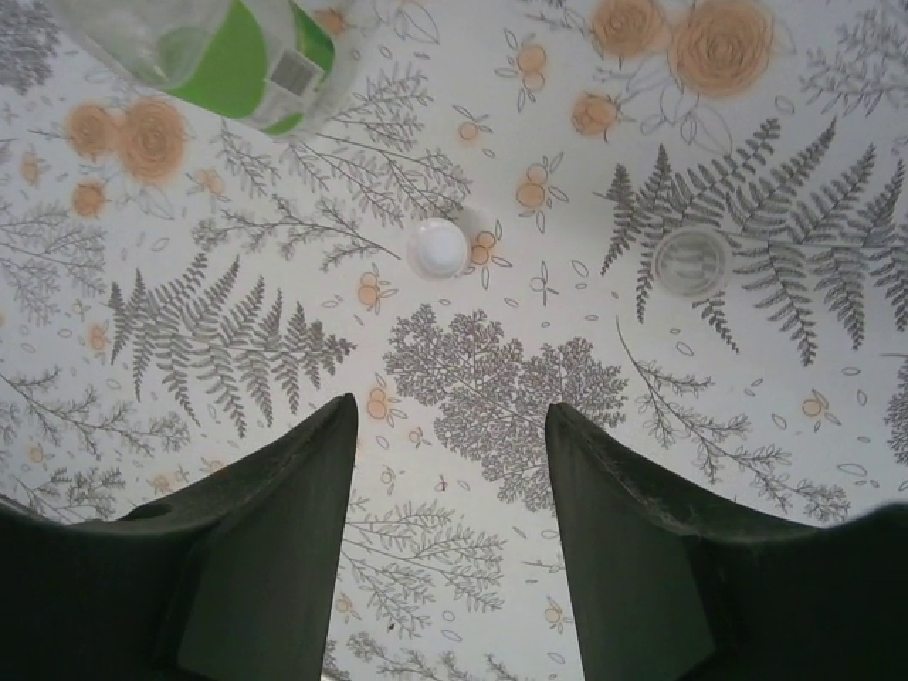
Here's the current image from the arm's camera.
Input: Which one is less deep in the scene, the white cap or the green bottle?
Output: the green bottle
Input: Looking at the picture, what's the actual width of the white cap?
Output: 3.0 cm
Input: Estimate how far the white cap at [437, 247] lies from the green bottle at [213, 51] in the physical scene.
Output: 12.0 cm
